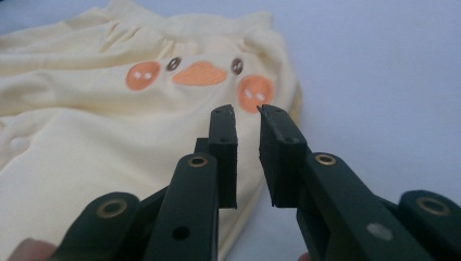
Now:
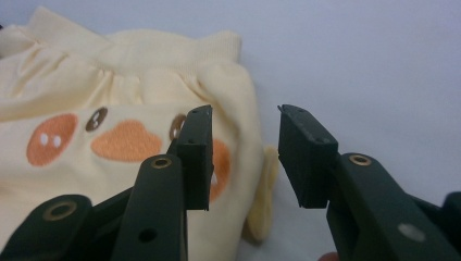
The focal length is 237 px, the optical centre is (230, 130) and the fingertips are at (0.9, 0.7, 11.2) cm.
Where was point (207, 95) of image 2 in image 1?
[252, 49]
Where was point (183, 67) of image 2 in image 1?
[231, 34]
